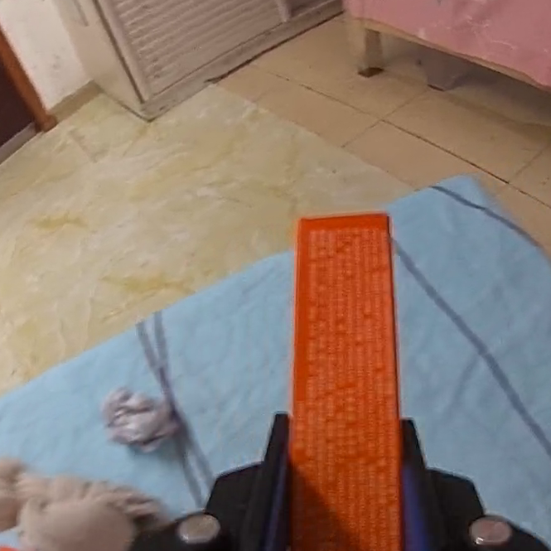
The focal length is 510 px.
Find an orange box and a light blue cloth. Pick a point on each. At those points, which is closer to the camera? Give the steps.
Orange box: at (345, 437), depth ≈ 10.4 cm
Light blue cloth: at (524, 399), depth ≈ 25.4 cm
Depths: 10.4 < 25.4
Closer to the camera: orange box
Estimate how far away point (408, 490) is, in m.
0.093
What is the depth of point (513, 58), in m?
1.242
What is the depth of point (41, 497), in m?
0.204
